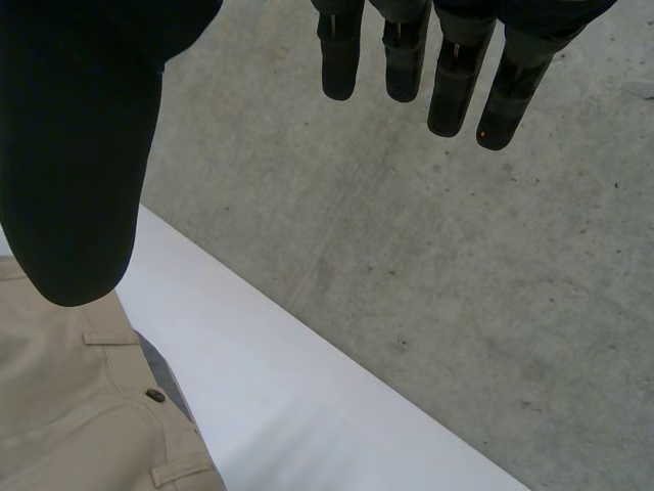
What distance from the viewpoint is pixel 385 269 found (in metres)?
0.69

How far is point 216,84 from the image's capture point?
80.8cm

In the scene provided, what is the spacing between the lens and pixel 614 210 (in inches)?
22.07

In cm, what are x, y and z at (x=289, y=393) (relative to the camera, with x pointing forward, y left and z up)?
(52.0, 4.4, -19.5)

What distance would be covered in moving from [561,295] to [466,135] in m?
0.28

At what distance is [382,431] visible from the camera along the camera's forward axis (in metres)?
0.55

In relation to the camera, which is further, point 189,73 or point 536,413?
point 189,73

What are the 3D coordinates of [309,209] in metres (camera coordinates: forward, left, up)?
(0.737, 0.026, 0.060)

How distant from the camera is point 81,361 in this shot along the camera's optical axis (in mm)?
365

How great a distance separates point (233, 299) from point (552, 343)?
50.8cm

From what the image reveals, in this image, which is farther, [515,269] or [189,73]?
[189,73]

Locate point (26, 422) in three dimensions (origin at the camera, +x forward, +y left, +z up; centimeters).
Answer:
(30.2, 22.5, -13.7)

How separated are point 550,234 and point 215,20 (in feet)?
2.41

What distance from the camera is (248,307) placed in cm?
69.3

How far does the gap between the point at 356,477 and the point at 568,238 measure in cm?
44.0

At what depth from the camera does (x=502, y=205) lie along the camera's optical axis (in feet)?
2.02

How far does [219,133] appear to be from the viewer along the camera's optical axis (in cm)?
80.8

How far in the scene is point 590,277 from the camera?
22.60 inches

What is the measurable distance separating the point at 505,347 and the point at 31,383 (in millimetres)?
599

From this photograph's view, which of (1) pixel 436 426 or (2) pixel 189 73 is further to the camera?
(2) pixel 189 73

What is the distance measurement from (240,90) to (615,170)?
0.65m
